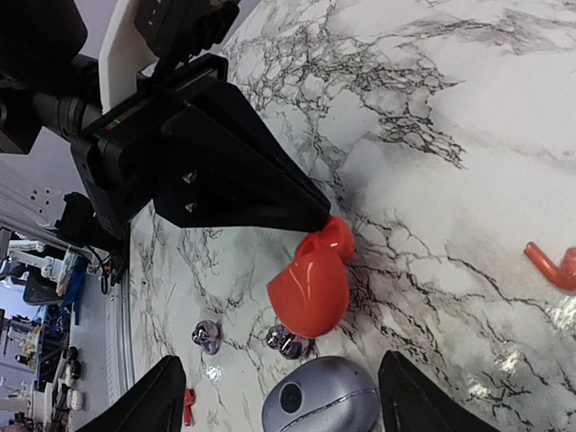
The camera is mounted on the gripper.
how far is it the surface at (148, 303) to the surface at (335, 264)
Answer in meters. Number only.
0.309

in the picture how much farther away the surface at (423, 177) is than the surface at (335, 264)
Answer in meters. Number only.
0.032

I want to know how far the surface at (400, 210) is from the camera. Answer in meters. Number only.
0.158

